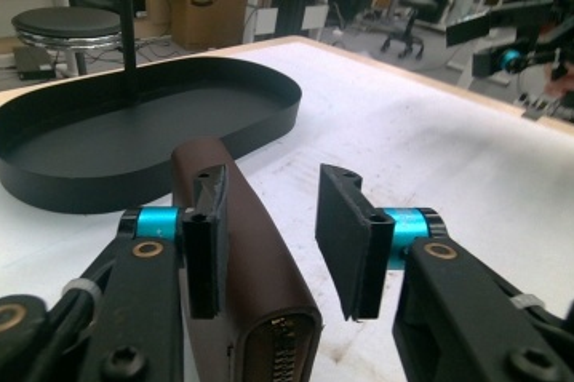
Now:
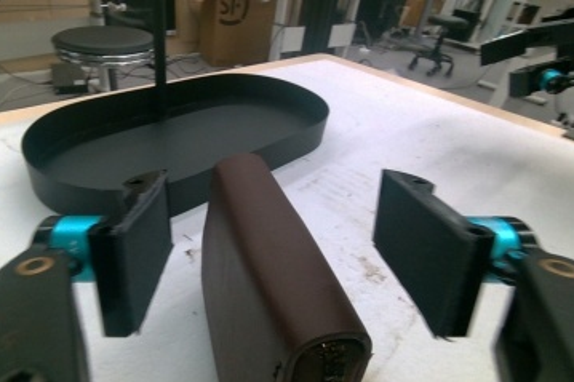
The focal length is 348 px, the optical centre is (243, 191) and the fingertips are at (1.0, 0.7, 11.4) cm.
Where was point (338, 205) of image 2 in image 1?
[311, 187]
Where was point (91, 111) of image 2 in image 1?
[59, 97]
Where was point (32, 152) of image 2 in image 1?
out of view
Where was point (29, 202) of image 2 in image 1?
out of view
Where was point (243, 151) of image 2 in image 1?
[214, 135]
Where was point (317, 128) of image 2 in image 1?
[290, 111]
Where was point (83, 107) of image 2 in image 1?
[50, 93]
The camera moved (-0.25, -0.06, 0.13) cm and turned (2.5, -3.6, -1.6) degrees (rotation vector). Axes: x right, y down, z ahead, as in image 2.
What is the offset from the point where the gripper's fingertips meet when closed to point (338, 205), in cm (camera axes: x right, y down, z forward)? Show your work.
Match in image 1: (311, 187)
Lens distortion: small
With the camera's turn undone = (311, 187) rotated by (-2.5, 3.6, 1.6) degrees = (334, 204)
Shift in x = 334 - 338 = -4 px, too small to triangulate
Depth ≈ 27.7 cm
Right of the camera = (x - centre x) · depth / focal length = (338 - 243) · 27.7 / 348 = 7.6 cm
Down from the camera = (y - centre y) · depth / focal length = (205 - 191) · 27.7 / 348 = 1.1 cm
Offset = (right, down, depth) - fingertips = (7.6, 1.1, 27.7) - (1.0, 0.7, 11.4) = (6.6, 0.4, 16.3) cm
Between the fingers? no
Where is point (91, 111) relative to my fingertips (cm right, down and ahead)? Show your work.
Match in image 1: (59, 97)
Lens distortion: small
With the camera's turn undone = (59, 97) rotated by (-2.5, 3.6, 1.6) degrees = (90, 111)
Shift in x = 90 - 91 = -1 px, too small to triangulate
Depth ≈ 32.1 cm
Right of the camera = (x - centre x) · depth / focal length = (91 - 243) · 32.1 / 348 = -14.0 cm
Down from the camera = (y - centre y) · depth / focal length = (111 - 191) · 32.1 / 348 = -7.4 cm
Offset = (right, down, depth) - fingertips = (-14.0, -7.4, 32.1) - (1.0, 0.7, 11.4) = (-15.0, -8.1, 20.7) cm
Between the fingers? no
